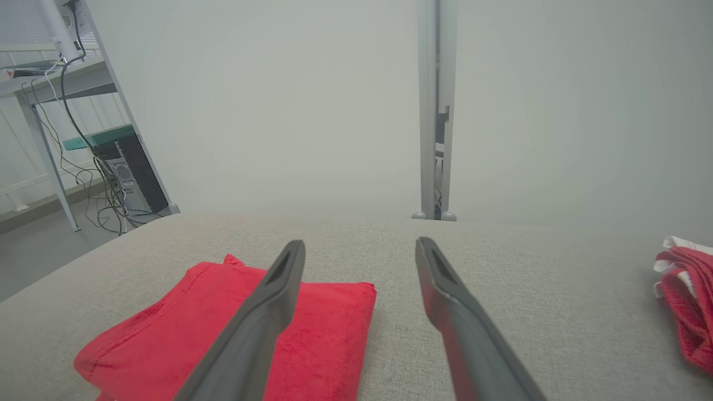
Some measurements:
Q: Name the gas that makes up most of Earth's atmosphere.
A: Nitrogen
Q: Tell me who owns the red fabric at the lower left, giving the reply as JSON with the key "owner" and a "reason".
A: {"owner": null, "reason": "The photo can't show who owns the fabric."}
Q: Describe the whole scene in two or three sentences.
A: Two dark gripper fingers reach over a light, speckled surface where a piece of red fabric lies at the lower left and a red and white bundle of cloth sits at the right edge. Pale panels stand behind the surface. At the far left, a computer tower and a tangle of cables can be seen near a desk.
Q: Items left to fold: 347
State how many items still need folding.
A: 347 items
Q: Please identify which of pixel x=563, y=233 and pixel x=149, y=215 is nearest the camera. Answer in a sentence.
A: Out of pixel x=563, y=233 and pixel x=149, y=215, closest to the camera is pixel x=563, y=233.
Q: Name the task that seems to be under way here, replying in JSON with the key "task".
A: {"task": "handling or folding cloth items on a table"}
